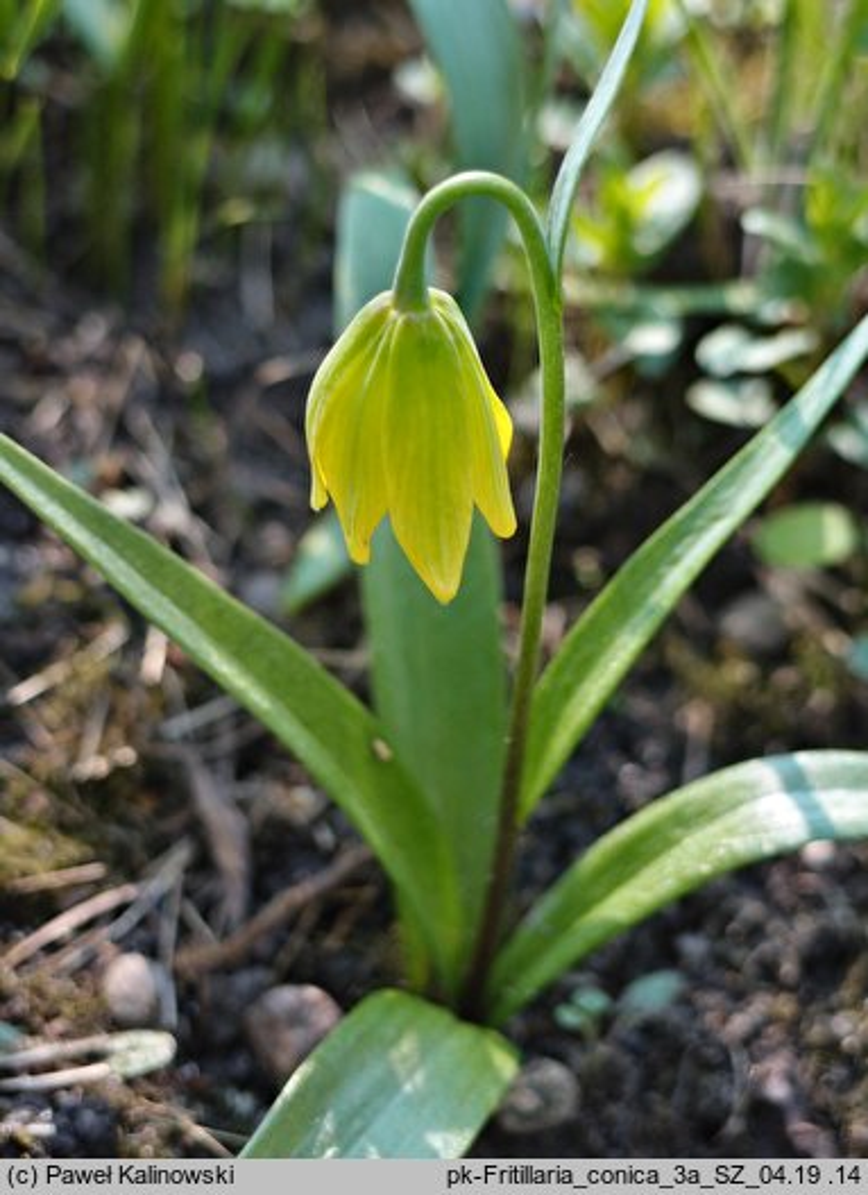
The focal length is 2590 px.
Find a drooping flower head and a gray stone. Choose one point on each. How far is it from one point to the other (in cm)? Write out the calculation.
Drooping flower head: at (411, 436), depth ≈ 22.6 cm
Gray stone: at (132, 989), depth ≈ 27.0 cm
Offset across the image ≈ 6.2 cm
Depth offset = 27.0 − 22.6 = 4.4 cm
Straight-line distance = √(offset across the image² + depth offset²) = √(6.2² + 4.4²) = 7.6 cm
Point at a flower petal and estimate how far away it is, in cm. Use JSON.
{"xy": [427, 454], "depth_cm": 22.7}
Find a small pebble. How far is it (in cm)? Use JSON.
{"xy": [288, 1026], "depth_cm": 26.9}
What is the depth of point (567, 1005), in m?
0.280
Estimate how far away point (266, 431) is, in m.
0.352
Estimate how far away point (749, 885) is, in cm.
29.8
